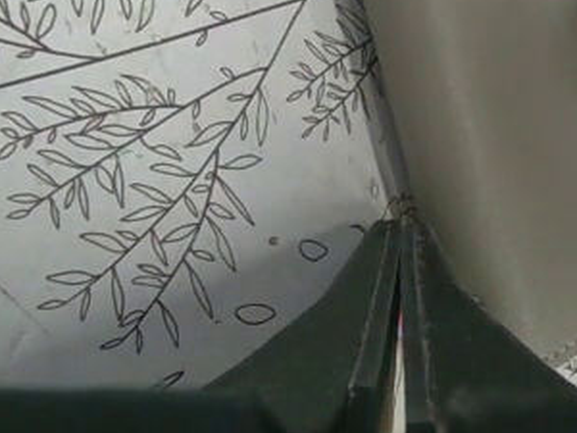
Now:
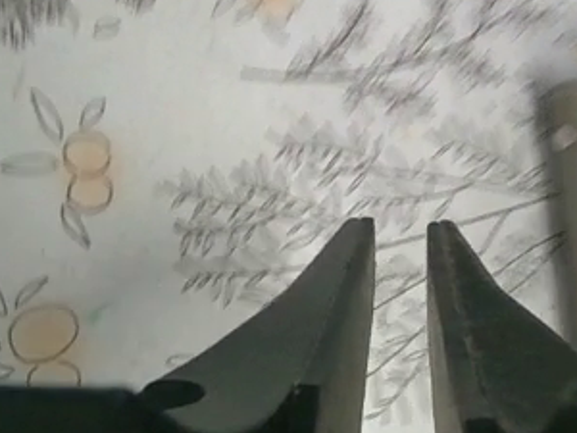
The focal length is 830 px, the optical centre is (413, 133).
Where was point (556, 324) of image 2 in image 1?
[387, 164]
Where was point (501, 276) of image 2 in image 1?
[303, 98]
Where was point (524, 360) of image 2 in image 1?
on the gripper
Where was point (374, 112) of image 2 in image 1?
out of view
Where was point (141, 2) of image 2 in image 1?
out of view
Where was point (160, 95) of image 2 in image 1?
out of view
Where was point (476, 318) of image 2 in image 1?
on the gripper
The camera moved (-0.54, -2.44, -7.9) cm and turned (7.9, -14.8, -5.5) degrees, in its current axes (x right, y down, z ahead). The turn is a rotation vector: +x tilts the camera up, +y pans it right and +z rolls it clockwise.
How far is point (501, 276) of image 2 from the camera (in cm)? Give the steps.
Same point in image 1: (303, 98)
Lens distortion: small
Corrected for the turn = (303, 98) rotated by (-7.9, 14.8, 5.5) degrees = (517, 213)
Parallax in y = 213 - 276 = -63 px
Pixels from centre = 213 - 133 = 80 px
Depth = (focal length * move down - pixels from centre * move ahead) / parallax = (830 * (-2.44) - 80 * (-7.9)) / (-63) = (-2025.2 - (-632)) / (-63) = -1393.2 / (-63) = 22.1 cm
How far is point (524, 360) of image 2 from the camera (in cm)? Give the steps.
Same point in image 1: it moves with the camera, so can't triangulate
Depth: about 8.5 cm
